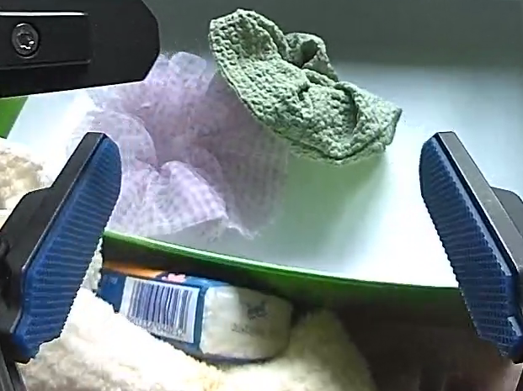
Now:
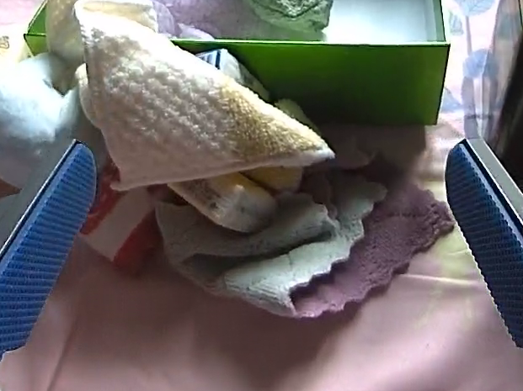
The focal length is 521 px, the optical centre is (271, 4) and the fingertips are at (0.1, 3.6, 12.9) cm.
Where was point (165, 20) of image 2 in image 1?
[139, 142]
